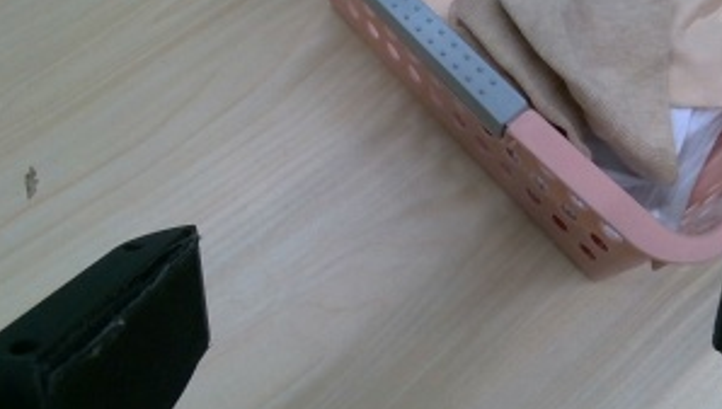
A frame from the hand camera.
* **which farther point (589, 265) or point (384, 211):** point (384, 211)
* **less depth (point (49, 160) vs point (713, 54)):** point (713, 54)
* **distance camera to point (497, 364):** 8.2 in
* **lens-to-point (594, 298) distance:** 8.4 in
* **direct distance point (713, 54)–point (677, 102):** 1.0 in
* **distance between point (589, 265) and point (497, 364):** 2.2 in
